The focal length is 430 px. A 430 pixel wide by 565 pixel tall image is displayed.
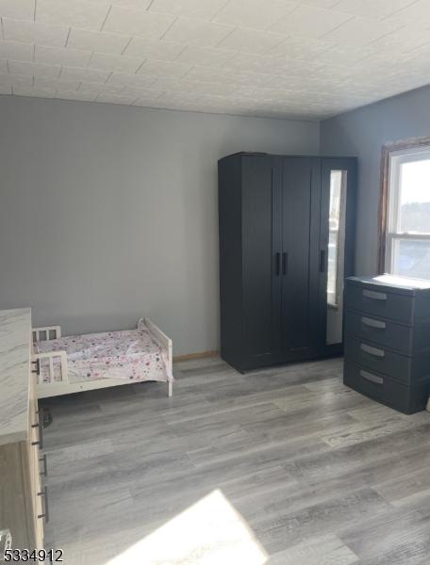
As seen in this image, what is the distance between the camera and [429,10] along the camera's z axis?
7.08ft

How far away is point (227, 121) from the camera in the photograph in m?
4.29

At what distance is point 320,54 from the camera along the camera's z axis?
2709 mm

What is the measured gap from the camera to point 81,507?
221cm

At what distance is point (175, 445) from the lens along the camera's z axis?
2795 mm

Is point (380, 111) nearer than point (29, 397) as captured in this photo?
No

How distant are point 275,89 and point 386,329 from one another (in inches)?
82.0

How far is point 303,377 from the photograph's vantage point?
391 cm

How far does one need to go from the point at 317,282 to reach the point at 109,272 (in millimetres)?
1975

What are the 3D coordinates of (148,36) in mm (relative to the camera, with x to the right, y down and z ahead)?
(-371, -1376, 2400)

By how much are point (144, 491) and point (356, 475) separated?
119 cm

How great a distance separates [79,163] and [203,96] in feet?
4.01

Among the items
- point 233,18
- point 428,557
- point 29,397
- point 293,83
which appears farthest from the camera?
point 293,83

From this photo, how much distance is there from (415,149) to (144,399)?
306 cm

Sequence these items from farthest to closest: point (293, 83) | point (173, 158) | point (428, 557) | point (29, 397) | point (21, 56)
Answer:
point (173, 158) > point (293, 83) > point (21, 56) > point (428, 557) > point (29, 397)

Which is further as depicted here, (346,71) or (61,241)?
(61,241)

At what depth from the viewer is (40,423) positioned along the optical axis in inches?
79.7

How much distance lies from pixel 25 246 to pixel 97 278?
67cm

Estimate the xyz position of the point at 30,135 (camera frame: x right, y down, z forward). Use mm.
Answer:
(-1543, -1235, 3602)

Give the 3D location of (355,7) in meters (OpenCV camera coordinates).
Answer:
(0.69, -1.35, 2.11)

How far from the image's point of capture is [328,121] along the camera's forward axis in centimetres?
457

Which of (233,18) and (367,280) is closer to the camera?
(233,18)

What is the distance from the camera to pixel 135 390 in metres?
3.69
